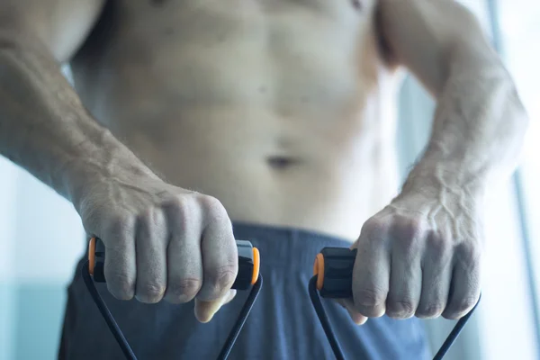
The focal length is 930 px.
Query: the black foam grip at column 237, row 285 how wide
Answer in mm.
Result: I'd estimate 37mm.
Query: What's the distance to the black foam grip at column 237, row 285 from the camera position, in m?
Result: I'd estimate 0.736m.
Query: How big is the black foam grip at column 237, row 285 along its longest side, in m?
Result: Approximately 0.125m.
